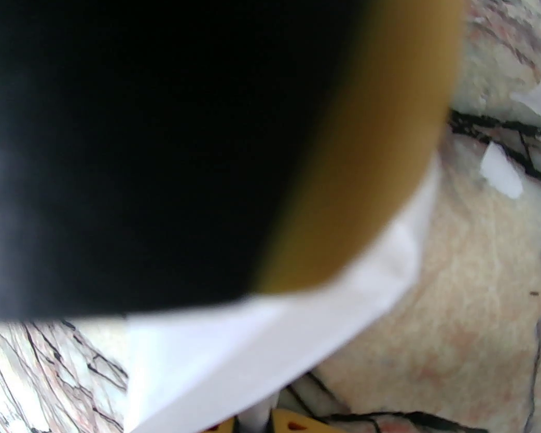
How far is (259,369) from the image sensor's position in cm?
8.0

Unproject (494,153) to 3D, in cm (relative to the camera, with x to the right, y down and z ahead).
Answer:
(6.0, -1.7, 7.6)

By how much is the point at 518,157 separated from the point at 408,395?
0.235 ft

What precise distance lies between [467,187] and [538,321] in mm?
45

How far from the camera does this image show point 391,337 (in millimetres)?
83

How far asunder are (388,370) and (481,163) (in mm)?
60

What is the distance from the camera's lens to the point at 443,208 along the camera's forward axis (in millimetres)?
81

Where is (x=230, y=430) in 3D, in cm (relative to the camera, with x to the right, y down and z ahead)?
(-0.9, 5.1, 7.2)

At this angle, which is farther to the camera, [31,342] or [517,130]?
[31,342]

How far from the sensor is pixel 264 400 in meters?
0.081

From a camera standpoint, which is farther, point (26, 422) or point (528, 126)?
point (26, 422)

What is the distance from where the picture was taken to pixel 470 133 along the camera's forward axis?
0.257 feet

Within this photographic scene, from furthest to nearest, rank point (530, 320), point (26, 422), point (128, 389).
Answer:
point (26, 422) → point (128, 389) → point (530, 320)

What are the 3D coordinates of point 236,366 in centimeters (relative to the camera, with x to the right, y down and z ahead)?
(-0.8, 3.7, 8.1)

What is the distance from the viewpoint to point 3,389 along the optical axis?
0.450 ft

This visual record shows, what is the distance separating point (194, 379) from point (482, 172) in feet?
0.308

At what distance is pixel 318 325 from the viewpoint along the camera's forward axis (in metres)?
0.083

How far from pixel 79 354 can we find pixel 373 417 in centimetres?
11.0

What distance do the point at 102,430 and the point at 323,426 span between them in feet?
0.329

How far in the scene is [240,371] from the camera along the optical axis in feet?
0.265

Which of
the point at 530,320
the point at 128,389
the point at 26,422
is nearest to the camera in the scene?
the point at 530,320

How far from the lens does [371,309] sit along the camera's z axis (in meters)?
0.085

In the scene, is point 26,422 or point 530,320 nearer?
point 530,320
